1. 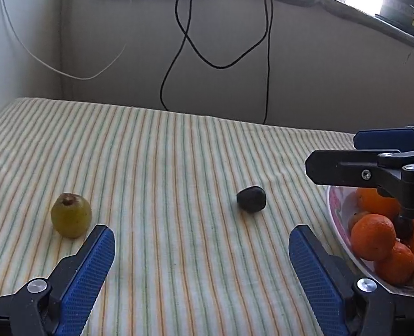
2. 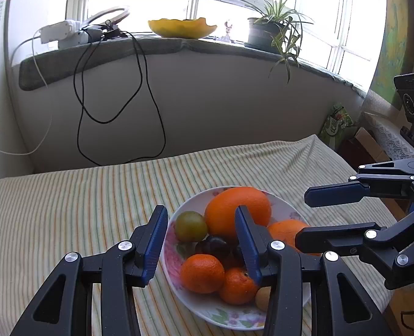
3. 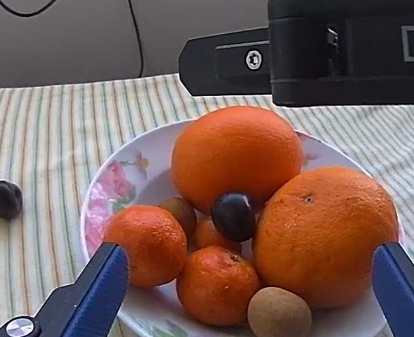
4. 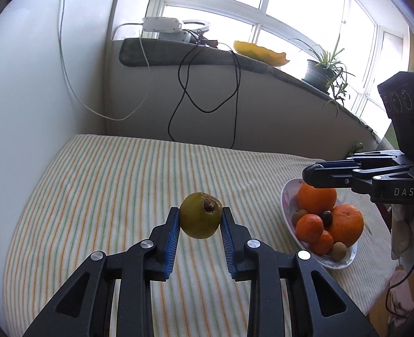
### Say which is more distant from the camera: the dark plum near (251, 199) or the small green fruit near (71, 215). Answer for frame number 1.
Probably the dark plum.

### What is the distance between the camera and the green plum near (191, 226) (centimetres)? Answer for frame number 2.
It's about 18.0 cm away.

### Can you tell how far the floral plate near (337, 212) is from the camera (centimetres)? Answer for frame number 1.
Roughly 23.3 cm.

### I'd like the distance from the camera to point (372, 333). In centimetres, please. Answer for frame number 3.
I'd say 15.7 cm.

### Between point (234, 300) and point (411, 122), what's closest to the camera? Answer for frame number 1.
I'd say point (234, 300).

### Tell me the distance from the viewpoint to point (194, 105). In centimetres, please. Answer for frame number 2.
Approximately 48.8 cm.

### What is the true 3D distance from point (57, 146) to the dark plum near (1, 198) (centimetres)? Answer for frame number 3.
Approximately 7.4 cm.

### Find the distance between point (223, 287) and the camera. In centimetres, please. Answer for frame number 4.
The camera is 14.1 cm from point (223, 287).

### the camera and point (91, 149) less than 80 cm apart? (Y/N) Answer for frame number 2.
Y

